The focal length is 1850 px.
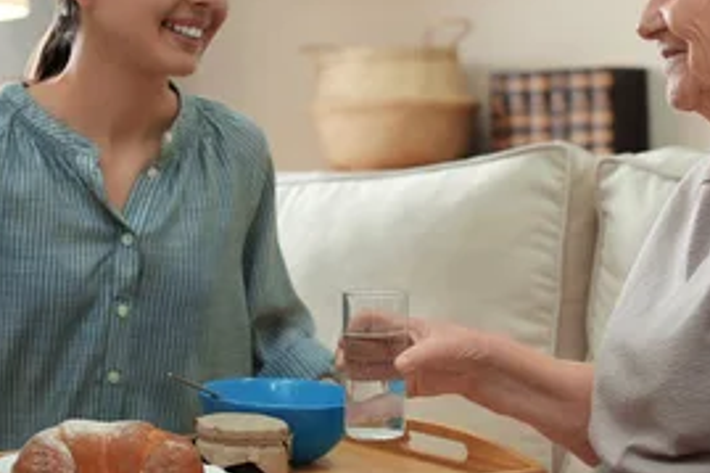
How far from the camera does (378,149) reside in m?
3.50

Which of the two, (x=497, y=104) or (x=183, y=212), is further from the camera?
(x=497, y=104)

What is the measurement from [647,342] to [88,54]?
0.73 meters

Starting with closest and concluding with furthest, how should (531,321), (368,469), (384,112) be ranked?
1. (368,469)
2. (531,321)
3. (384,112)

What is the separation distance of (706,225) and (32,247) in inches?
27.3

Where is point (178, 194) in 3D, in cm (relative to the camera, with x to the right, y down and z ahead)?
(-19, -4, 196)

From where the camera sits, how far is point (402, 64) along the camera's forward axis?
138 inches

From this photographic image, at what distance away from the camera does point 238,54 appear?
4306 mm

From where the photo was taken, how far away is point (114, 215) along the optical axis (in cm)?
190

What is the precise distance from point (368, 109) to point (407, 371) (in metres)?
1.68

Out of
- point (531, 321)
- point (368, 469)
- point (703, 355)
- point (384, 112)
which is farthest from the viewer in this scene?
point (384, 112)

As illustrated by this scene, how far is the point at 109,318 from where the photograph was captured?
1904mm

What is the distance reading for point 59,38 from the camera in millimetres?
2065

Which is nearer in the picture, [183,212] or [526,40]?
[183,212]

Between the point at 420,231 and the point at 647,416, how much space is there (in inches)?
34.5

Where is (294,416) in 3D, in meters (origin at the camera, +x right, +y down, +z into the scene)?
(-0.06, 0.17, 1.74)

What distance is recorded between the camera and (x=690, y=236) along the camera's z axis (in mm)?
1596

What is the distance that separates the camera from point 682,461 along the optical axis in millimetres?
1562

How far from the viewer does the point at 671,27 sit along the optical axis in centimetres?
162

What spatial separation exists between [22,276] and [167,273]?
0.15m

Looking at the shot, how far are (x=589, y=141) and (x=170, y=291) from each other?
156 cm

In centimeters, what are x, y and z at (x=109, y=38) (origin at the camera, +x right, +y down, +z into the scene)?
(-26, -21, 197)

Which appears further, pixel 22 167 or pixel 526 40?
pixel 526 40
